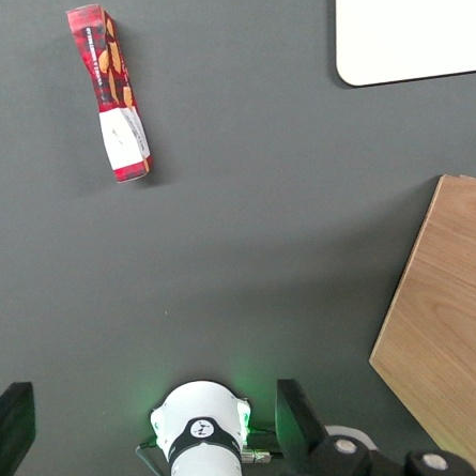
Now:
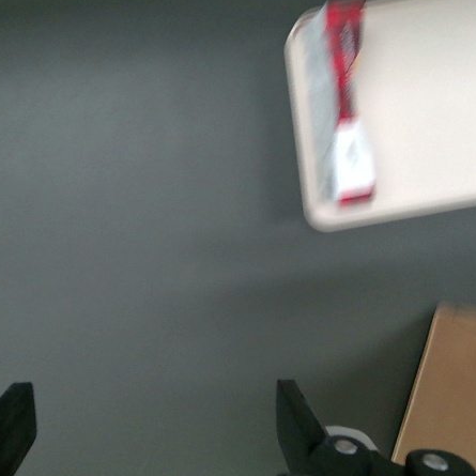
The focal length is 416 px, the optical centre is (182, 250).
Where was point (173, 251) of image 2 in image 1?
[210, 106]
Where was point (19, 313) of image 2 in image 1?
[60, 160]
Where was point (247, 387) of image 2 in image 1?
[266, 244]
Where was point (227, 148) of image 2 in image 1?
[268, 5]
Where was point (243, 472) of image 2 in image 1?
[254, 325]
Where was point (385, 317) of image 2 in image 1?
[395, 183]
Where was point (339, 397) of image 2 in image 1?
[347, 258]
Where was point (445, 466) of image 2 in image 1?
on the gripper
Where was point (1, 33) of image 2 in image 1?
out of view
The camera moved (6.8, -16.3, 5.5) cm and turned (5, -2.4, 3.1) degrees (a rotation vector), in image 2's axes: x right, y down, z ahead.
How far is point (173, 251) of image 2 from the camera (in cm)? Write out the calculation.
In image 1: (210, 106)
Lens distortion: small
With the camera's turn undone = (210, 106) rotated by (-5, 2.4, -3.1) degrees = (220, 143)
Shift in y = 143 - 251 = -108 px
Pixels from centre = 143 - 250 = -107 px
Depth = (focal length * move down - pixels from centre * move ahead) / shift = (416 * (-16.3) - (-107) * 5.5) / (-108) = (-6780.8 - (-588.5)) / (-108) = -6192.3 / (-108) = 57.3 cm
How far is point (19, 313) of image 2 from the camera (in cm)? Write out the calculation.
In image 1: (60, 160)
Lens distortion: small
With the camera's turn undone = (60, 160) rotated by (-5, 2.4, -3.1) degrees = (77, 204)
Shift in y = 204 - 313 = -109 px
Pixels from centre = 204 - 250 = -46 px
Depth = (focal length * move down - pixels from centre * move ahead) / shift = (416 * (-16.3) - (-46) * 5.5) / (-109) = (-6780.8 - (-253)) / (-109) = -6527.8 / (-109) = 59.9 cm
